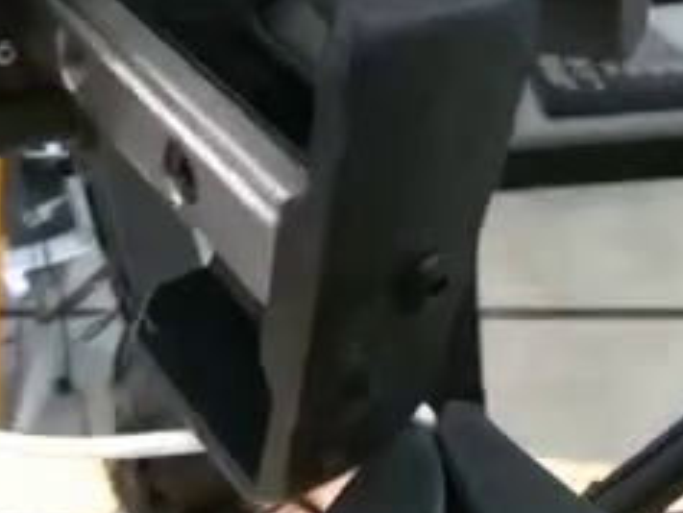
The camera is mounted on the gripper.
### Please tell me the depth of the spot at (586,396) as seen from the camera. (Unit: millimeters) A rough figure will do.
approximately 2086 mm

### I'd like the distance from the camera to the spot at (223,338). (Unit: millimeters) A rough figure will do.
approximately 102 mm

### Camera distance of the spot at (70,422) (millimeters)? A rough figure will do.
approximately 2051 mm

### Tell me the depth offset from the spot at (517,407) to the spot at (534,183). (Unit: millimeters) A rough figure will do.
approximately -1262 mm

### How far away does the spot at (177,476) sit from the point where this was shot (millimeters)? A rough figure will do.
approximately 454 mm

